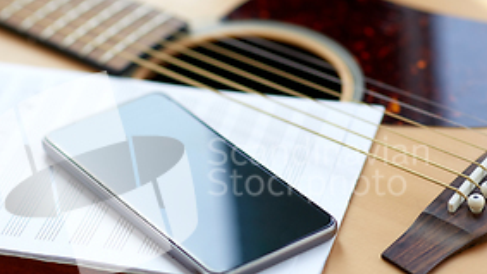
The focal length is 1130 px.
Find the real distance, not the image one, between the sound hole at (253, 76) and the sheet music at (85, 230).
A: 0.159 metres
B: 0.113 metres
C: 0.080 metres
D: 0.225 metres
A
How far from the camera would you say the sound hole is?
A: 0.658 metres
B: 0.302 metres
A
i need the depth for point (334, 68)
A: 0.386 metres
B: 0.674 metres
B
